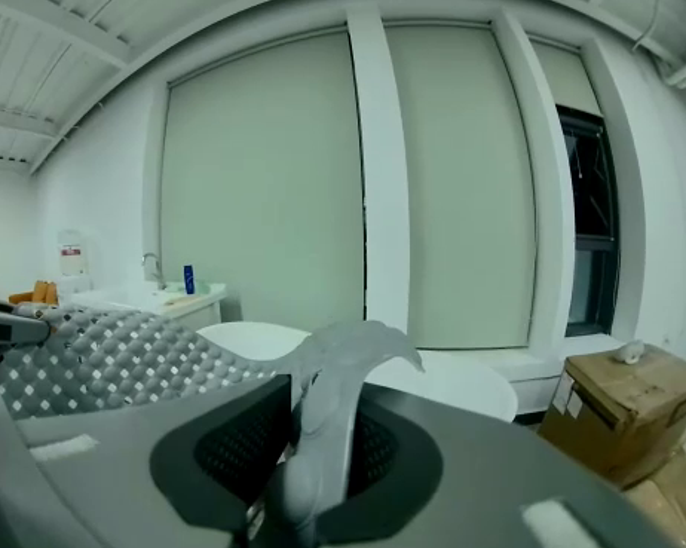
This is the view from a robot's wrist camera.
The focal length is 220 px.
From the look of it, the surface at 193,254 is 1323 mm from the camera.
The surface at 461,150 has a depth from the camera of 1029 mm.
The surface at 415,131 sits 1046 mm from the camera.
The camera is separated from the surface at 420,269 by 1139 mm.
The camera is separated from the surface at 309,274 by 1245 mm.
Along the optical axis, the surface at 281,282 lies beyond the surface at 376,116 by 303 mm.
